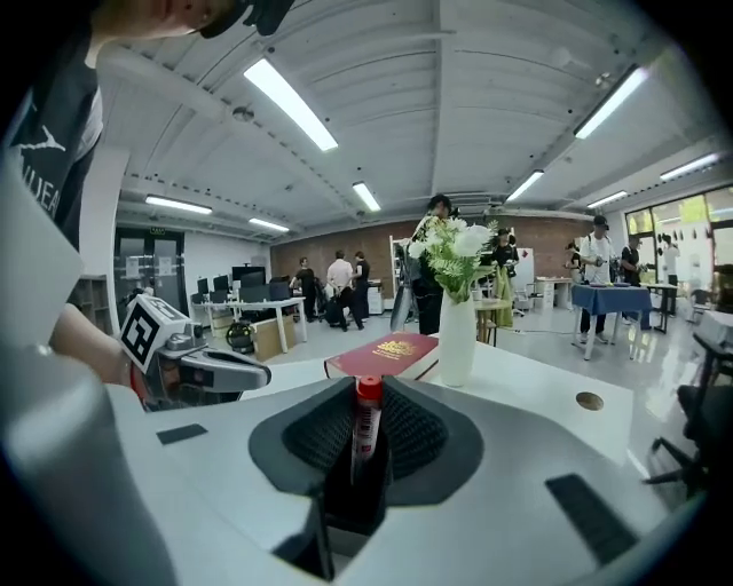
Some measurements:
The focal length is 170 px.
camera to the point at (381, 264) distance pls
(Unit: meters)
4.401 meters or so.

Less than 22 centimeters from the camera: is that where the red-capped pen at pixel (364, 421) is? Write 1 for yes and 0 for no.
1

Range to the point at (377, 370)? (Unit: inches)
About 12.8 inches from the camera.

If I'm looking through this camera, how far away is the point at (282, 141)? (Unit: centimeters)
Around 169.6 centimeters.

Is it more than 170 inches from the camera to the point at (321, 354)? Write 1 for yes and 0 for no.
0

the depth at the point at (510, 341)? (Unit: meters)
It's 1.956 meters away.

